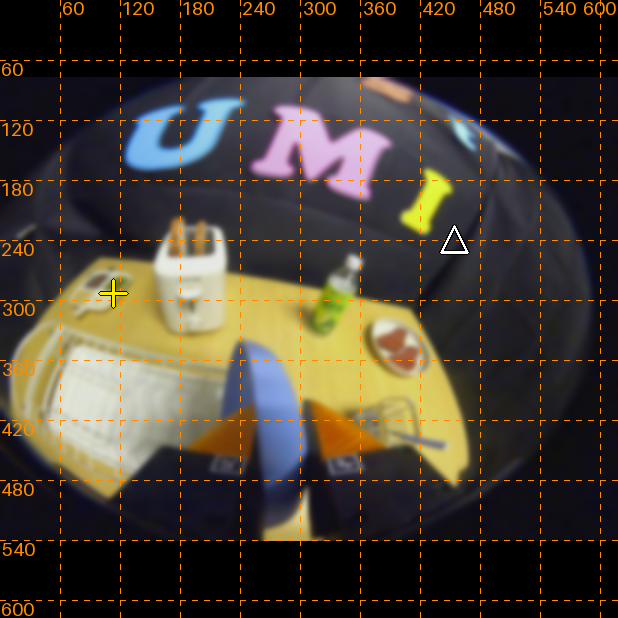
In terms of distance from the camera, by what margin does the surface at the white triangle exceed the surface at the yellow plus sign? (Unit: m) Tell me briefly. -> Around 0.371 meters, I think.
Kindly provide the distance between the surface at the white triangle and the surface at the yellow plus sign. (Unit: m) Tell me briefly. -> Roughly 1.200 meters in a straight line.
